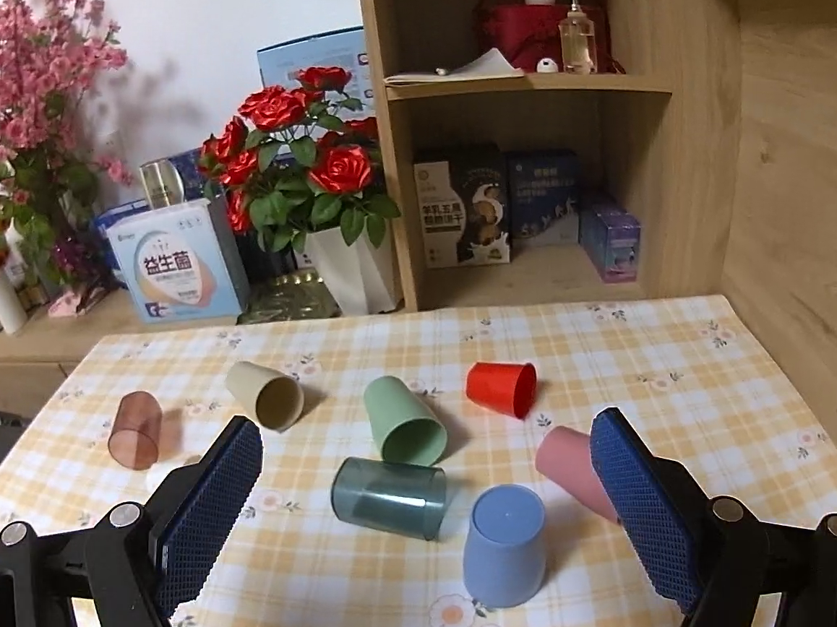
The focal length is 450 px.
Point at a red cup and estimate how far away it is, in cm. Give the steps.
Pixel: (501, 388)
Edge pixels: (500, 413), (501, 362)
Span in the image = sqrt((501 - 500)^2 + (413 - 362)^2) = 51 px
Actual span ≈ 5.7 cm
Distance from the camera = focal length * actual span / span in the image = 450 * 5.7 / 51 = 50.3 cm
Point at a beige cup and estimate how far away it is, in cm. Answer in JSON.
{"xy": [264, 394], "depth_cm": 53.0}
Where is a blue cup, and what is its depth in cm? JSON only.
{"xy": [504, 547], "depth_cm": 26.5}
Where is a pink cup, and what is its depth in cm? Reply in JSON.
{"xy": [570, 467], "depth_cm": 36.9}
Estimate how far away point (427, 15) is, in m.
0.760
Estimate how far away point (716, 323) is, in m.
0.593
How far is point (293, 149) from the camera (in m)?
0.532
